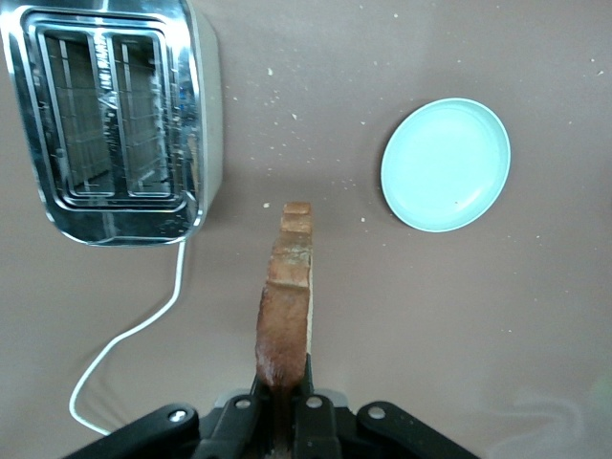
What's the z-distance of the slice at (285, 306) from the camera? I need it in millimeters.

It's 127 millimeters away.

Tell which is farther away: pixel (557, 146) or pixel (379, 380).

I'd go with pixel (379, 380).

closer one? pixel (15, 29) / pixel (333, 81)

I'd say pixel (15, 29).

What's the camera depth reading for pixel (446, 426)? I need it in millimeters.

Maybe 773 millimeters.

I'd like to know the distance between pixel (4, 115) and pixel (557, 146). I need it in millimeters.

That's roughly 787 millimeters.

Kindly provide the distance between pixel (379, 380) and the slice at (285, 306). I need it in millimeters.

It comes to 649 millimeters.

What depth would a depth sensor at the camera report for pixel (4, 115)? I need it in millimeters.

Depth: 470 millimeters.

